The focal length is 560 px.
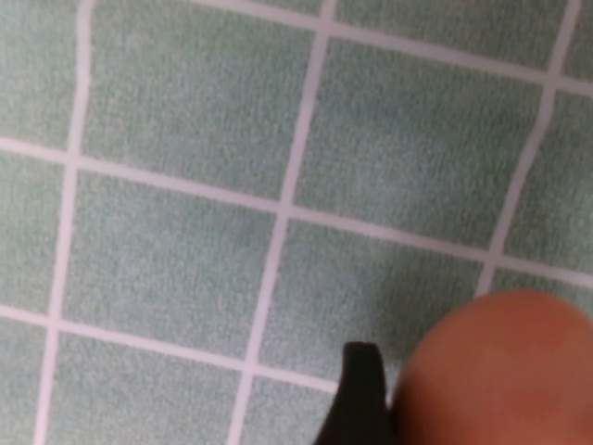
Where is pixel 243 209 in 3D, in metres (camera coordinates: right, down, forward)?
(-0.012, -0.006, 0.126)

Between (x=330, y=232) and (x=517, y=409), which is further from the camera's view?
(x=330, y=232)

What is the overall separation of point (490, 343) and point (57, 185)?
0.096 metres

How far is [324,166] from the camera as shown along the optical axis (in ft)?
0.403

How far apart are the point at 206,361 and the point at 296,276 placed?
31 mm

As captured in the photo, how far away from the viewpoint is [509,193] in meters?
0.123

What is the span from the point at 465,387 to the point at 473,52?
6.7 centimetres

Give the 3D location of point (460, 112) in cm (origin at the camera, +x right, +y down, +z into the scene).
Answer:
(3.5, -2.6, 11.9)

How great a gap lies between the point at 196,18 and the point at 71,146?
39 millimetres

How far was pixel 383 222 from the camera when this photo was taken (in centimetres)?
12.5

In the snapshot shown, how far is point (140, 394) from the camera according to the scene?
0.138 metres

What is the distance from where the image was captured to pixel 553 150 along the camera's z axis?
0.394 feet

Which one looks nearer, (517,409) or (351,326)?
(517,409)

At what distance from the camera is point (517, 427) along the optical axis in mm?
92

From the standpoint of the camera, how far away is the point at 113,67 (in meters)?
0.120

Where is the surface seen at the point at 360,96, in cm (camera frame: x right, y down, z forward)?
(1.4, -2.9, 11.9)

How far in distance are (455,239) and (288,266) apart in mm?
38

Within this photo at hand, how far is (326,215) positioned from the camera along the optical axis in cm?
12.6

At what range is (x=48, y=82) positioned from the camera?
121 mm

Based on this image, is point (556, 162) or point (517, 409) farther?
point (556, 162)
